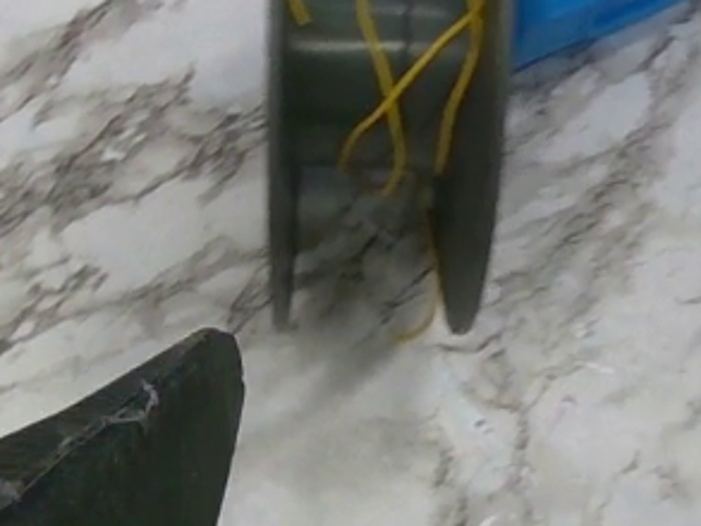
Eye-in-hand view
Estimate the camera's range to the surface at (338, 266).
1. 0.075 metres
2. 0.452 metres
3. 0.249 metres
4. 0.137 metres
2
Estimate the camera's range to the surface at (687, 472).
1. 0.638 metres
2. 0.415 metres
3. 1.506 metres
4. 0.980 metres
2
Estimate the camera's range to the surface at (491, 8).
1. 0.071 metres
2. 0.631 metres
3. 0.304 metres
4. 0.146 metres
3
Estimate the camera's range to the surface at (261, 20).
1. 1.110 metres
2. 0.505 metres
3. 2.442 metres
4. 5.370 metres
2
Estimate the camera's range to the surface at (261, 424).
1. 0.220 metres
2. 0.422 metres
2
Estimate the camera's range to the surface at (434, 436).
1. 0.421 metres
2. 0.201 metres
1
